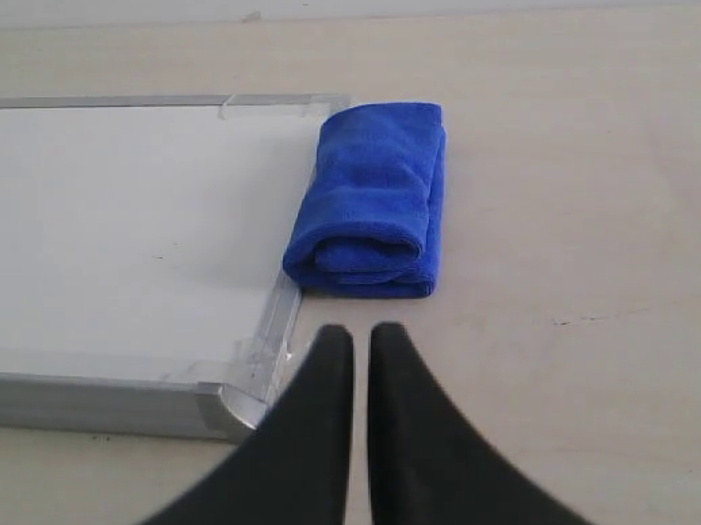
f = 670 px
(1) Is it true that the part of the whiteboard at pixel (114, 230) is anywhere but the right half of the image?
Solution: yes
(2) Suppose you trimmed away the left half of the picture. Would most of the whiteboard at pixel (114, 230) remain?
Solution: no
